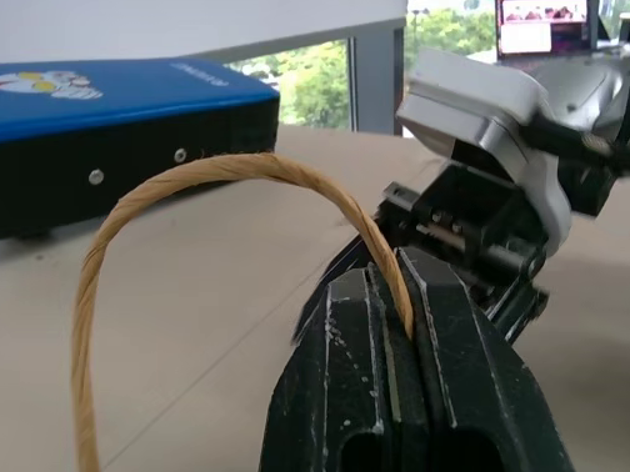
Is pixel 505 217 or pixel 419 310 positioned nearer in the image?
pixel 419 310

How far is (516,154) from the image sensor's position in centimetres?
18.2

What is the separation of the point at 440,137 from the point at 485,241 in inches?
1.75

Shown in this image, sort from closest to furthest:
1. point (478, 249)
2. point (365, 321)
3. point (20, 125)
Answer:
point (365, 321) < point (478, 249) < point (20, 125)

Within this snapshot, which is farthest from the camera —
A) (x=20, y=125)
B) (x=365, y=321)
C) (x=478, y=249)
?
(x=20, y=125)

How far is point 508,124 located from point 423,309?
12.5 centimetres

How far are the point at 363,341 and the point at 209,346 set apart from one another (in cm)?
27.3

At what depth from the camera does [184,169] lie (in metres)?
0.09

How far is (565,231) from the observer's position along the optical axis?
21.2cm

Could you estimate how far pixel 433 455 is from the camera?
0.188 feet

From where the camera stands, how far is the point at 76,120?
16.58 inches

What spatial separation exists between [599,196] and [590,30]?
142.4 centimetres

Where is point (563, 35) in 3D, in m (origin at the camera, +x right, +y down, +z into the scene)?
(0.701, -0.568, 1.355)

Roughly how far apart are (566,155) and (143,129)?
0.38 m

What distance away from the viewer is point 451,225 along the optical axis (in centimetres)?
19.8

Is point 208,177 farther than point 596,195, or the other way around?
point 596,195

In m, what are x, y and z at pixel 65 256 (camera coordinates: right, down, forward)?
(-0.219, 0.018, 0.441)

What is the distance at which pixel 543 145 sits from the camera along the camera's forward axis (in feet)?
0.57

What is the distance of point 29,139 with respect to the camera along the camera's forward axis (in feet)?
1.31

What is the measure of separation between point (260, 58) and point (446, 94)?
909 millimetres

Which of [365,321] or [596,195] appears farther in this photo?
[596,195]

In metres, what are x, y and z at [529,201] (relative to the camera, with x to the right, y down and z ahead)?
(0.089, -0.014, 0.199)

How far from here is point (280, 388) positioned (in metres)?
0.07
